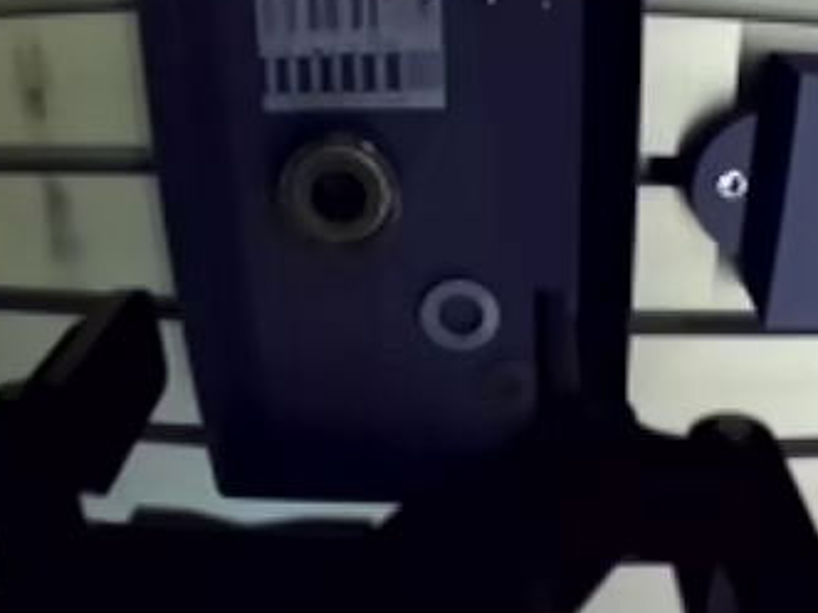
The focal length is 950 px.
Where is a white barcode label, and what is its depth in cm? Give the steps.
Pixel: (352, 53)
Edges: (259, 46), (442, 42)
Apparent span = sqrt((442 - 259)^2 + (46 - 42)^2) = 183 px
Real span ≈ 5.0 cm
Depth = focal length * real span / apparent span = 950 * 5.0 / 183 = 26.0 cm
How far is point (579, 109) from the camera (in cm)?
25.7
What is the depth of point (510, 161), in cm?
26.2
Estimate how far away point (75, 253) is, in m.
0.28
